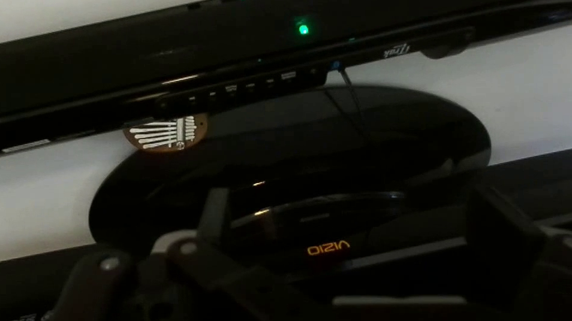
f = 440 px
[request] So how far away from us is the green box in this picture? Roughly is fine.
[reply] There isn't a green box in this view.
[request] At which pixel can you see a small thumb piano, and how far away, in m?
[reply] (163, 134), 0.36 metres
[request] What is the direct line distance between the point at (564, 199) and the point at (59, 211)? Roughly is fine.
[reply] Around 0.45 metres.
